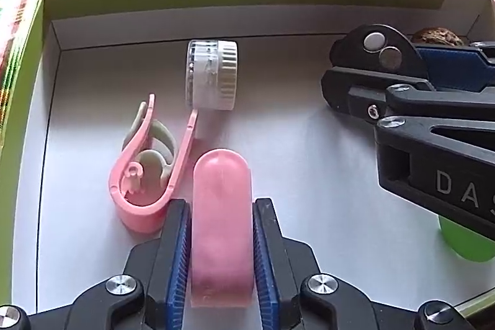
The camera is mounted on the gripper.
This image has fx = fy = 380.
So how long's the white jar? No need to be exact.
3 centimetres
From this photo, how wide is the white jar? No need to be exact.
2 centimetres
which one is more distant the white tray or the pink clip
The white tray
